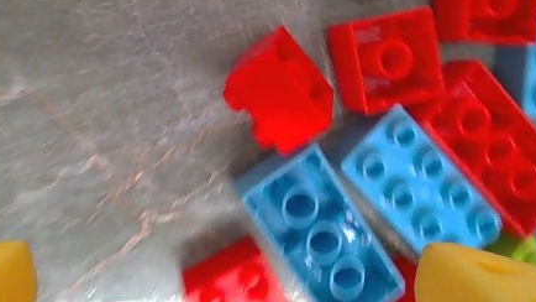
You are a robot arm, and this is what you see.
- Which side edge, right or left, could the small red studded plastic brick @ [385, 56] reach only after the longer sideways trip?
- left
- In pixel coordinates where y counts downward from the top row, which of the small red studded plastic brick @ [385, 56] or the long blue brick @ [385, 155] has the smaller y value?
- the small red studded plastic brick
